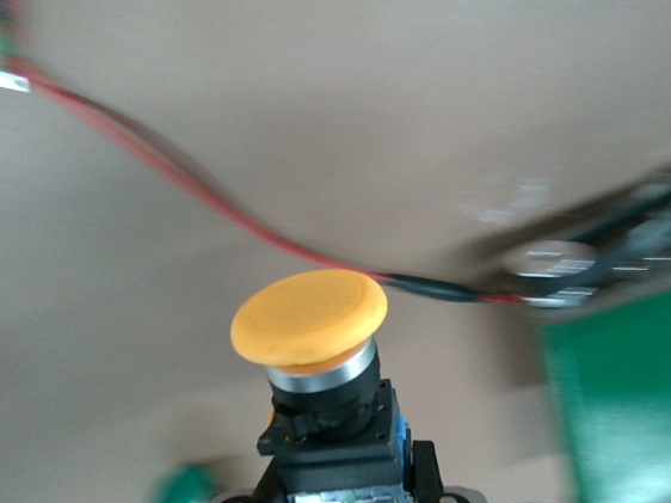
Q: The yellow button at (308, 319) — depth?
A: 10.7 cm.
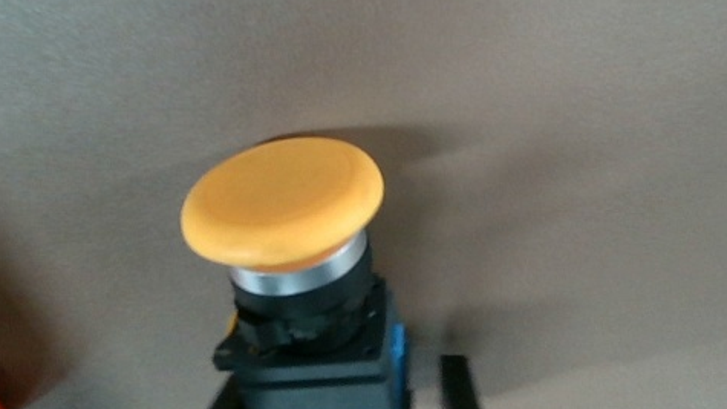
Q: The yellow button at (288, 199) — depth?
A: 10.9 cm.
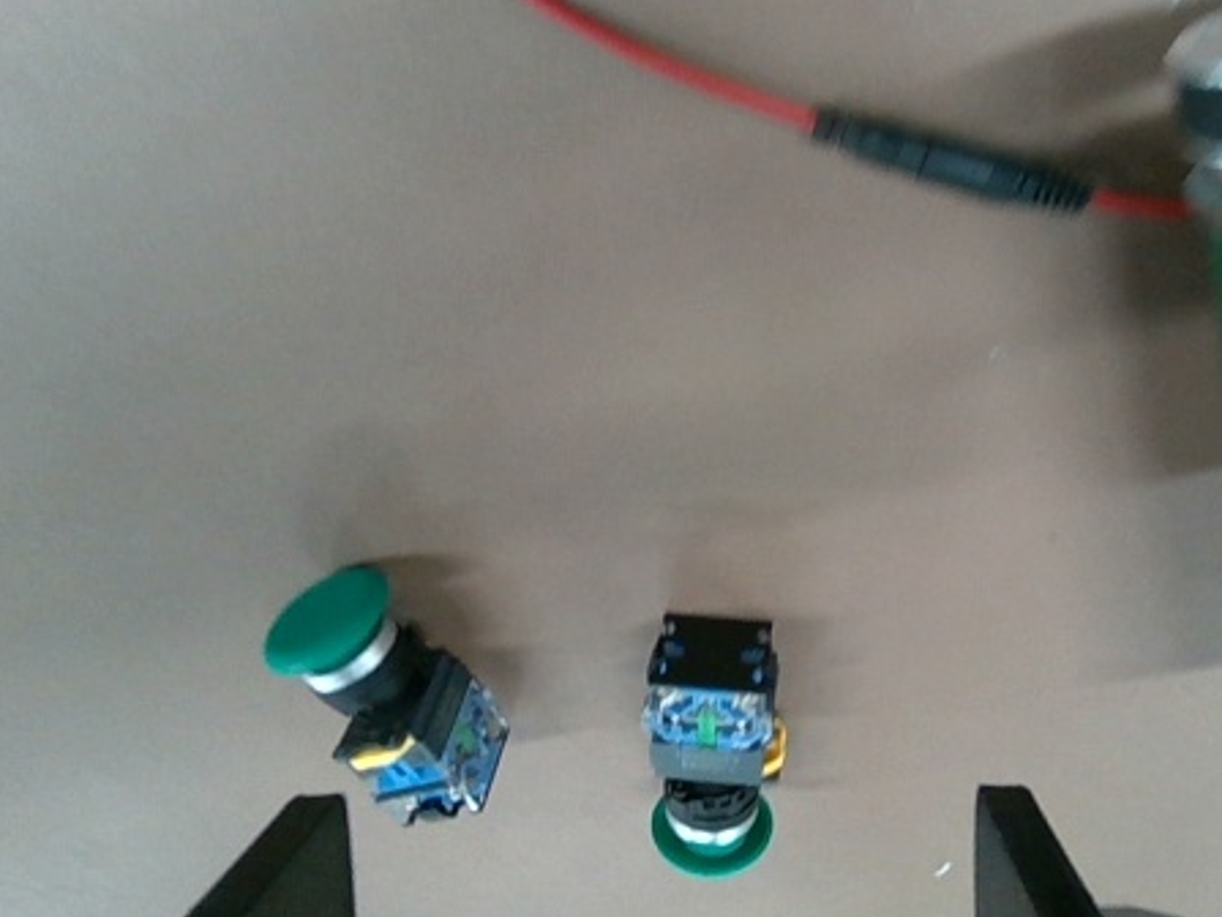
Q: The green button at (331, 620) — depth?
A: 29.8 cm.
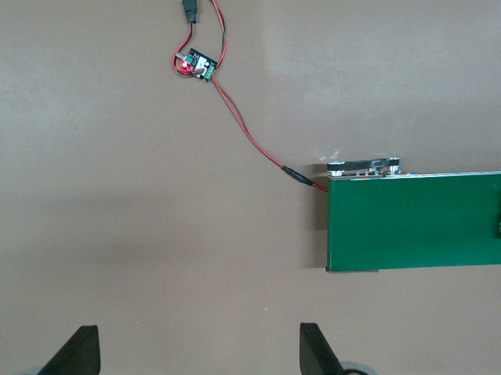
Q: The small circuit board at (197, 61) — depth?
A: 54.1 cm.
